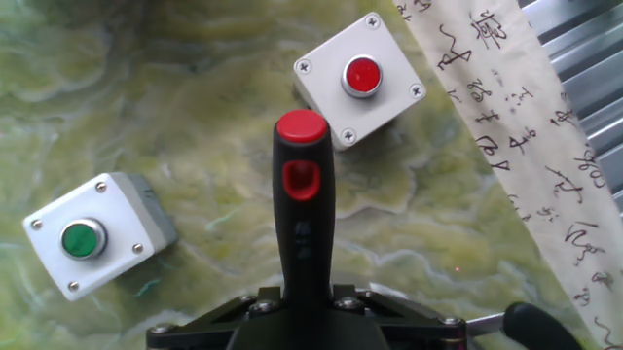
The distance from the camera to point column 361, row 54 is 0.309m.
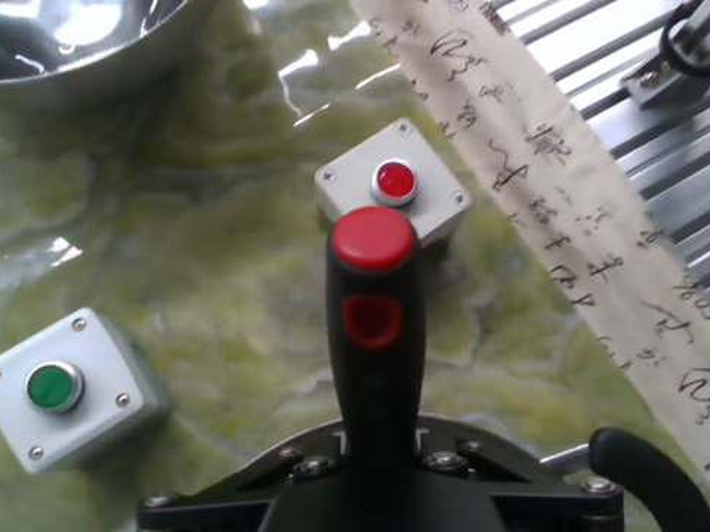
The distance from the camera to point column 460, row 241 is 0.494m.
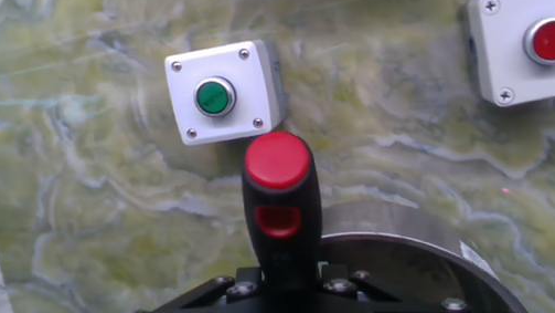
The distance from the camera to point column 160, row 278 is 0.499m.
